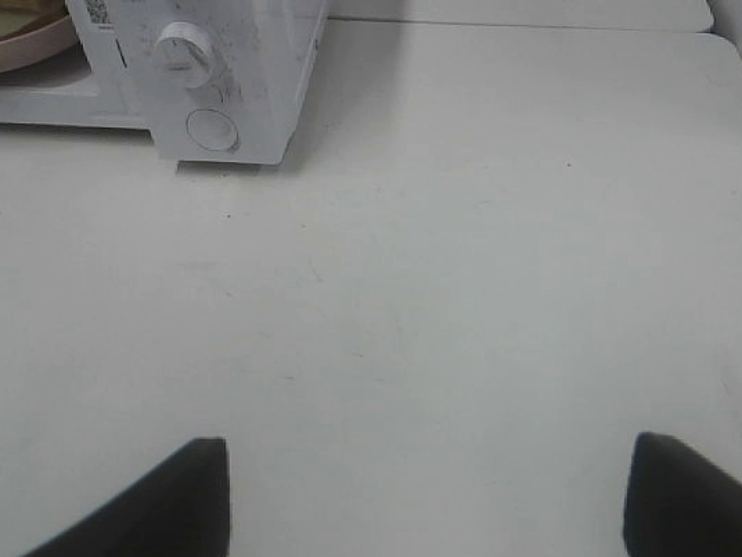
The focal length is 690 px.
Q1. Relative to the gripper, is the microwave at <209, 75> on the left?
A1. yes

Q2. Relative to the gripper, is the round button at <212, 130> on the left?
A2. yes

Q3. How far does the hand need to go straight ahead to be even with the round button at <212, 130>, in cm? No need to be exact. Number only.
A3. 41

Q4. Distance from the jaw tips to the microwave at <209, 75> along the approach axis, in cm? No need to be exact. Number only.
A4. 37

